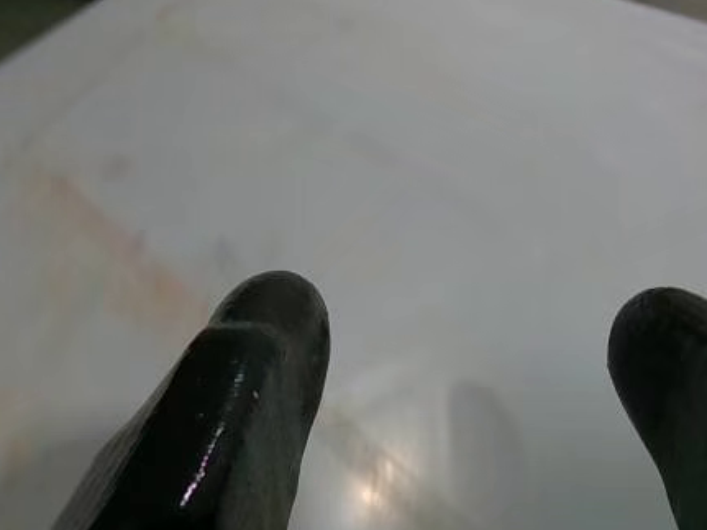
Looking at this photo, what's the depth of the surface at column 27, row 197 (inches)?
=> 8.2 in
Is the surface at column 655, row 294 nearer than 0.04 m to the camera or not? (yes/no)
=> No
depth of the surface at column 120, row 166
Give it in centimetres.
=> 23.1 cm
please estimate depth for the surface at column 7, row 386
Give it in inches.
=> 6.1 in
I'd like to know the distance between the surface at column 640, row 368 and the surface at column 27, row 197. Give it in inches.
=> 7.2 in
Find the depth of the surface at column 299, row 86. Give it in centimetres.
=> 30.6 cm
